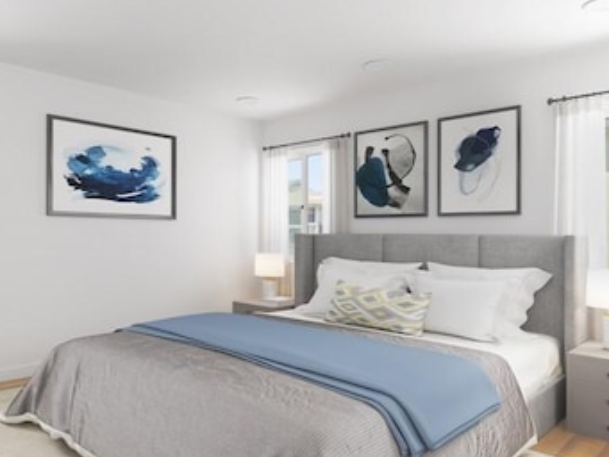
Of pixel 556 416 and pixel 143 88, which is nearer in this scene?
pixel 556 416

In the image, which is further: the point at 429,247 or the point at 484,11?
the point at 429,247

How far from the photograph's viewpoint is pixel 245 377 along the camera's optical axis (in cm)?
226

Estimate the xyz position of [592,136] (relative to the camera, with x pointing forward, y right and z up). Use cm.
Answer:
(391, 189, 62)

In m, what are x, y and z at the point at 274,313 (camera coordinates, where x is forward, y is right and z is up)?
(4.31, -0.27, -0.70)

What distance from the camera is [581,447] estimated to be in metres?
3.22

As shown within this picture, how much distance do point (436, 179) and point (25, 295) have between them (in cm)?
348

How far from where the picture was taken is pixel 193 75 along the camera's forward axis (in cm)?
418

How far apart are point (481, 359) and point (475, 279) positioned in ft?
3.73

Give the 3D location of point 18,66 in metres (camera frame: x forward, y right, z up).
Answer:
(3.79, -2.23, 1.26)

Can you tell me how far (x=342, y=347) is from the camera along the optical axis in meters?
2.73

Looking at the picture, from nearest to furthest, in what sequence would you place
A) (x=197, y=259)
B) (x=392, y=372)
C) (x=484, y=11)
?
(x=392, y=372)
(x=484, y=11)
(x=197, y=259)

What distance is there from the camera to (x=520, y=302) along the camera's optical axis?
3.78m

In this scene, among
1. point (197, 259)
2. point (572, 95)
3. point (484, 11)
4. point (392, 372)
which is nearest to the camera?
point (392, 372)

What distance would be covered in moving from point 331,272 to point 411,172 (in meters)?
1.11

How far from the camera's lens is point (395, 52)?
12.6ft

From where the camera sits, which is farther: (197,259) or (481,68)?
(197,259)

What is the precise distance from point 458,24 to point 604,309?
2.06m

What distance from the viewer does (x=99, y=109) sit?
434cm

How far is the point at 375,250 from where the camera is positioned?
464cm

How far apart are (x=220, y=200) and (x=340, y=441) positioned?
12.9ft

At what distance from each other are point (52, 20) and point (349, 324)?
274 cm

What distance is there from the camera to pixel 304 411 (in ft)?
6.28
